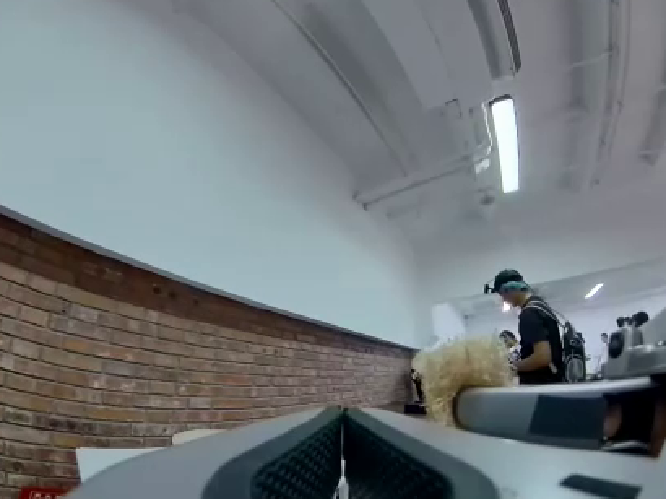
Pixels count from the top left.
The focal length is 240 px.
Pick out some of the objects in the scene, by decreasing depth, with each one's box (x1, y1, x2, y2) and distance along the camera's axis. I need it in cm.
1. fluorescent ceiling light: [491, 98, 520, 193], 146.9 cm
2. fluffy beige plush toy: [413, 336, 513, 426], 12.2 cm

